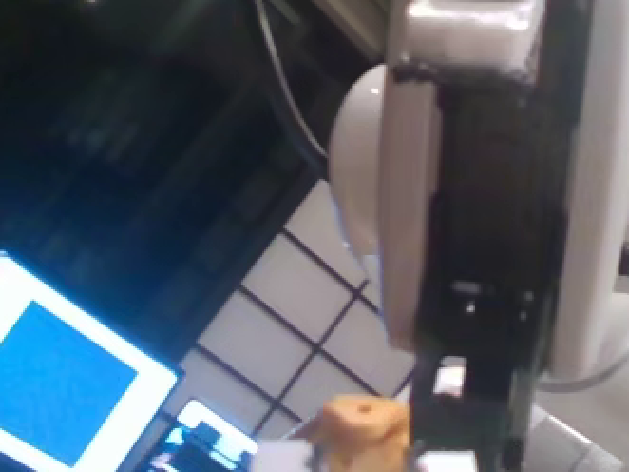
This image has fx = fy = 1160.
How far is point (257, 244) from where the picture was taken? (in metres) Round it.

3.14 m

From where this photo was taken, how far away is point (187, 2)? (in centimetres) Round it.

293 cm

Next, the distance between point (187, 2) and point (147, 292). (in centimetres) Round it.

74 cm

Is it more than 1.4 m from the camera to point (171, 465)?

Yes

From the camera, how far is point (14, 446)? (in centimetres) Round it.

212 cm

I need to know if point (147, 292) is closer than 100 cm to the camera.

No

